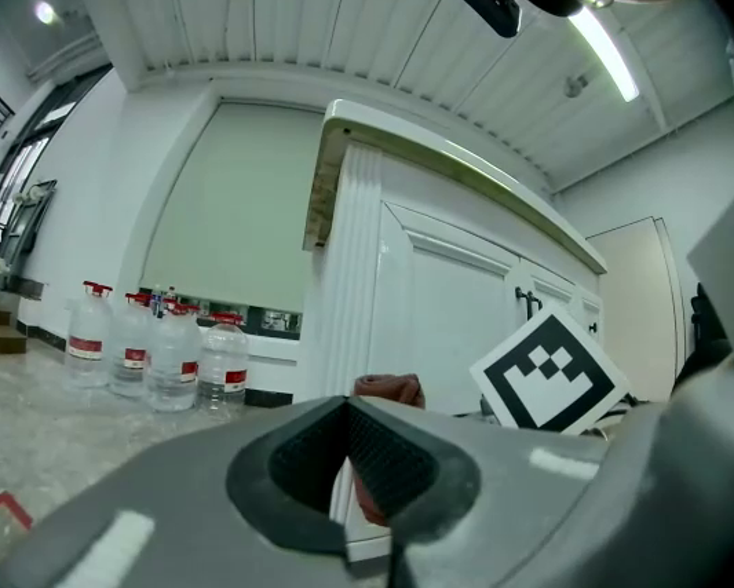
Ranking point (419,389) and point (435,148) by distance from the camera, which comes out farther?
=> point (435,148)
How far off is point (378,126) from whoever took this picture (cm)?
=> 23.4
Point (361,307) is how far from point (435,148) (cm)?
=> 25.6
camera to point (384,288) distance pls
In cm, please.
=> 23.2
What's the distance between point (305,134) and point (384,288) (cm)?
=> 204.6
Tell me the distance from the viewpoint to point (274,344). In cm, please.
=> 105.8
